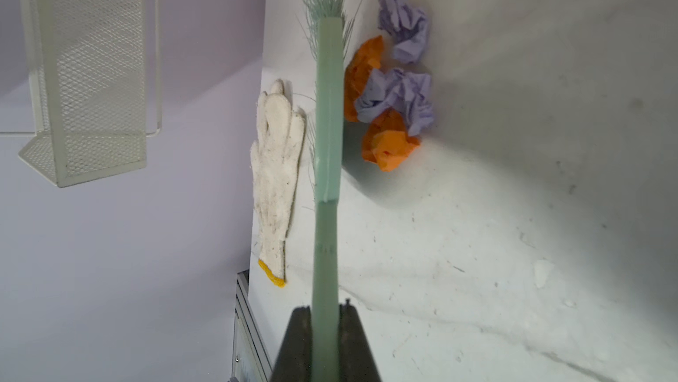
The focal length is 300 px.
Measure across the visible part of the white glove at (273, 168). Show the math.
Physical span ≈ 21.1 cm
Opposite edges: (261, 265), (283, 92)
Apparent span = √((283 - 261)² + (265 - 92)²) = 174 px
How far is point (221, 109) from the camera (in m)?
0.426
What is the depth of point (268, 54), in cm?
36.7
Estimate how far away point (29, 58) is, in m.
0.295
